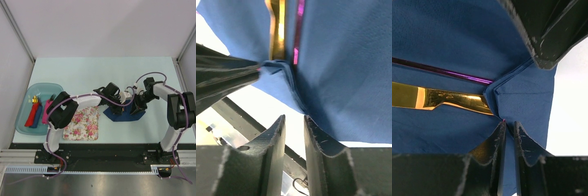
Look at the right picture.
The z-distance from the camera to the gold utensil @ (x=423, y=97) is 0.142 m.
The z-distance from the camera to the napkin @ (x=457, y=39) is 0.149 m.
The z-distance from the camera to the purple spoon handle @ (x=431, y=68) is 0.145 m.
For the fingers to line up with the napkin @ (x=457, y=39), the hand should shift 0.045 m left.
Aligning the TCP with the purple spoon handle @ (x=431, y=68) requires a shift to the left.
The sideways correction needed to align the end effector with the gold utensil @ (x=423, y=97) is 0.072 m left.
